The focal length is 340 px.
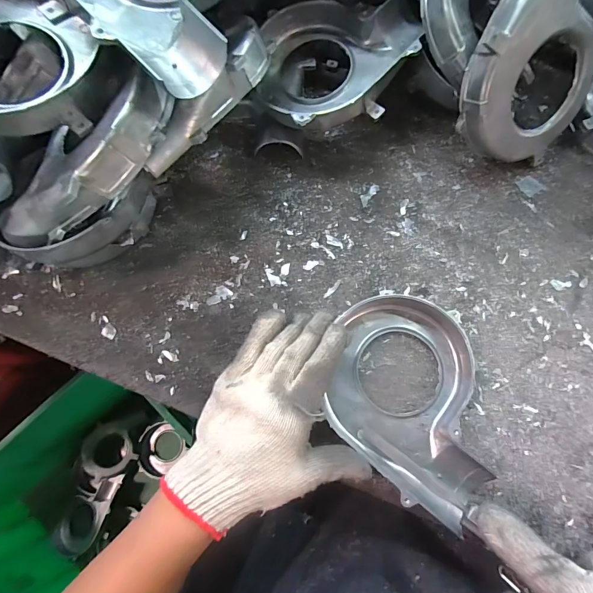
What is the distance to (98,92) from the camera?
298 millimetres

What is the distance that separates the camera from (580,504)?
0.952 feet

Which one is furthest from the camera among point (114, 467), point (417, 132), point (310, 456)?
point (114, 467)

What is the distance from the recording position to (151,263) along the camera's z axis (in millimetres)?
382

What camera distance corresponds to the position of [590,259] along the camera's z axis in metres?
0.363

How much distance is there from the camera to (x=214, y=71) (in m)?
0.271

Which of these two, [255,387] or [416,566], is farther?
[416,566]

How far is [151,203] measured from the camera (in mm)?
391

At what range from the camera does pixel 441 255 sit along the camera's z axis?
1.225 feet

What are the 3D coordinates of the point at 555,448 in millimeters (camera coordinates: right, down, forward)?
(247, 145, 307)

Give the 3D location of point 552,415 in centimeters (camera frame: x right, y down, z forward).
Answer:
(25.1, 11.6, 31.7)

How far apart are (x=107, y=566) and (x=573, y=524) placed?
39.0 cm

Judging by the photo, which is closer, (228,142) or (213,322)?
(213,322)

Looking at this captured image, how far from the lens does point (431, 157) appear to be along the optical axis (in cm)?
41.2

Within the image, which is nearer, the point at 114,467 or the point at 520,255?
the point at 520,255

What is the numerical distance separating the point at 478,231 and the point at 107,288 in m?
0.410

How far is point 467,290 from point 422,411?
0.456 ft

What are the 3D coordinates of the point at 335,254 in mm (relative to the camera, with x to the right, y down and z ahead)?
(44, -46, 378)

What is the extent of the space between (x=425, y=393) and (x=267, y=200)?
270mm

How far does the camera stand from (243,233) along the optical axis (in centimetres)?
39.0

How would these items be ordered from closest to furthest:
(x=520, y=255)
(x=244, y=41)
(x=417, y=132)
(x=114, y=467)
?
(x=244, y=41) < (x=520, y=255) < (x=417, y=132) < (x=114, y=467)

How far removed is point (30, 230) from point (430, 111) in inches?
18.03

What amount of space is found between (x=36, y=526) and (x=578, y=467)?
115.4cm
